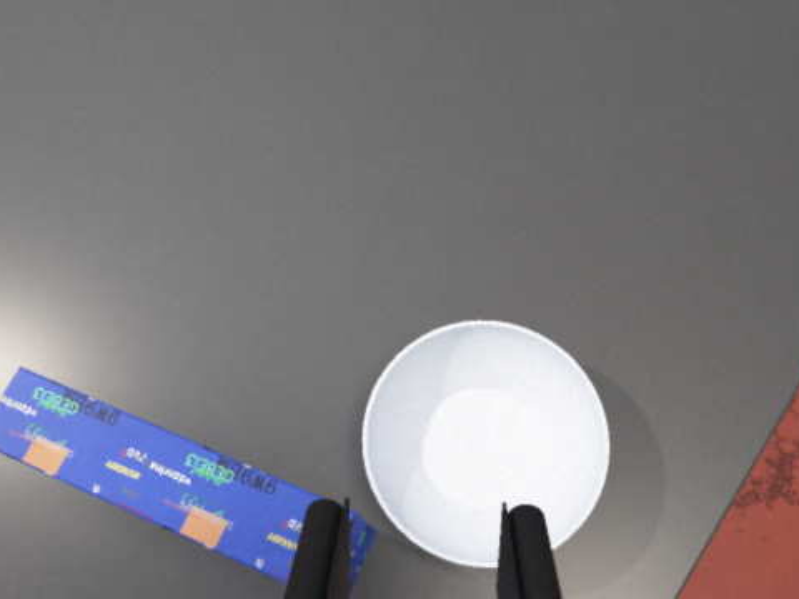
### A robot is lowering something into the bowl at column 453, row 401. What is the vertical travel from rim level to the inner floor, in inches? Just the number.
1.1

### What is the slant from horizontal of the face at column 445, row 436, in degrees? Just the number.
0

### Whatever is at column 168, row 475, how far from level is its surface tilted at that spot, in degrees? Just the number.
0

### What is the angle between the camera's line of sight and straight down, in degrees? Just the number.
21

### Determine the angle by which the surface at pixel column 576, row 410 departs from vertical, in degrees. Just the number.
41

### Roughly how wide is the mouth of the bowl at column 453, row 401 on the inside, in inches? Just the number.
4.3

